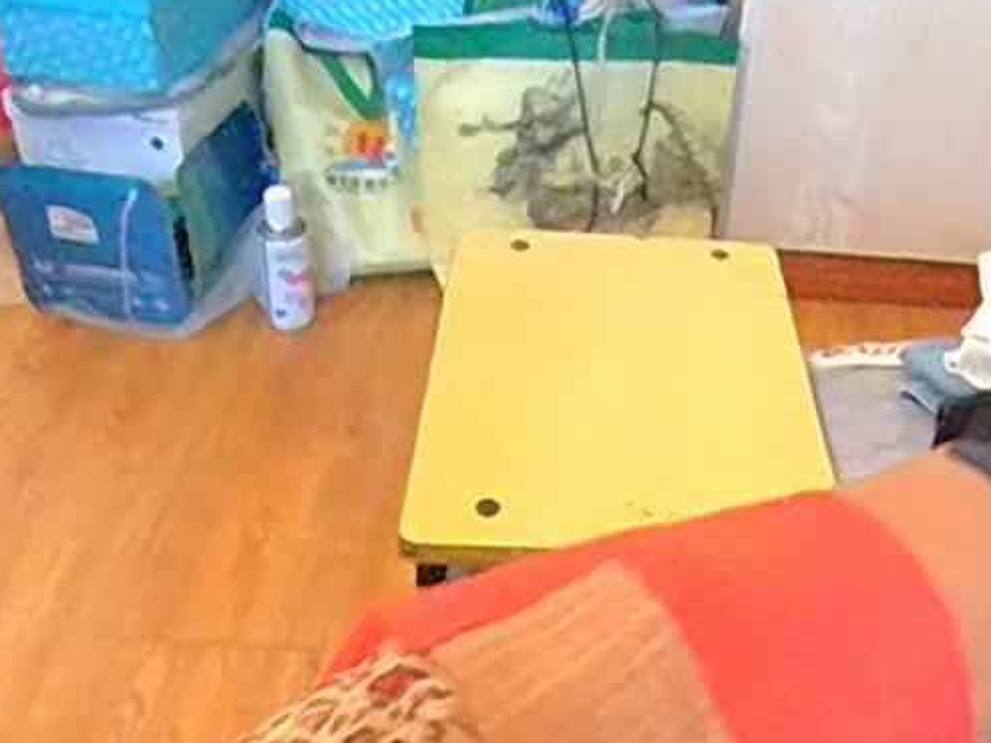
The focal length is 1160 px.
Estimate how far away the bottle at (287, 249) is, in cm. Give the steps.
Opposite edges: (286, 184), (288, 332)
Physical span ≈ 17.8 cm
Apparent span = √((288 - 286)² + (332 - 184)²) = 148 px
Depth = focal length × physical span / apparent span = 1160 × 17.8 / 148 = 139.5 cm
